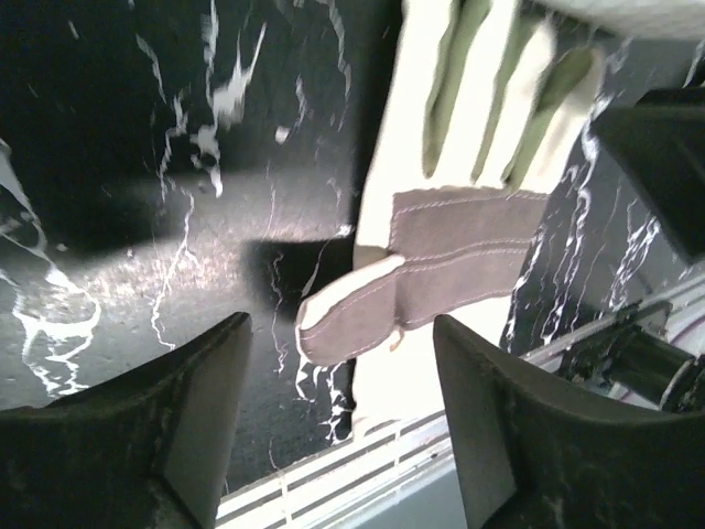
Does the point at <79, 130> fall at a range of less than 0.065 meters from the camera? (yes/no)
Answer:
no
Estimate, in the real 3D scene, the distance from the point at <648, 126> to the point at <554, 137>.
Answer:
Close to 0.059 meters.
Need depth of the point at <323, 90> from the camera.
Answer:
0.180 meters.
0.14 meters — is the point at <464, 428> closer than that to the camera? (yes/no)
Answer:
yes
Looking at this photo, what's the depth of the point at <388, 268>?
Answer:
0.216 meters from the camera.
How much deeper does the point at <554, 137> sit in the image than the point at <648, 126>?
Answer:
About 0.055 meters.
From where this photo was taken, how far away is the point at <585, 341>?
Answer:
Maybe 0.421 meters.
